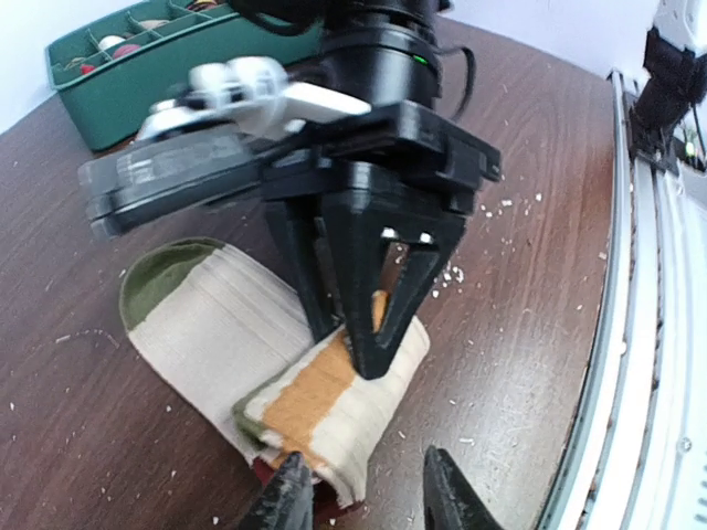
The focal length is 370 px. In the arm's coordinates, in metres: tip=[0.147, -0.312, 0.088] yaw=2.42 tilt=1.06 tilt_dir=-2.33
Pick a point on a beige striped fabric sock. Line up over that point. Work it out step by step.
Beige striped fabric sock: at (219, 326)
Going straight down, the gripper lands at: (361, 477)
Error right in the image: about -0.079 m
Error up in the image: about 0.077 m
Image right, in the arm's axes = (cos(yaw), sin(yaw)) = (cos(2.42), sin(2.42)) = (-0.751, 0.661)
Image up, in the arm's axes = (-sin(yaw), cos(yaw)) = (-0.661, -0.751)
Move = error right * image right + error up * image up = -0.079 * (-0.751, 0.661) + 0.077 * (-0.661, -0.751) = (0.008, -0.110) m
Target = tip + move = (0.147, -0.312) + (0.008, -0.110) = (0.155, -0.422) m
Distance to move = sqrt(0.008^2 + (-0.110)^2) = 0.110 m
Lined up before moving (within 0.02 m)? 0.110 >= 0.02, so no
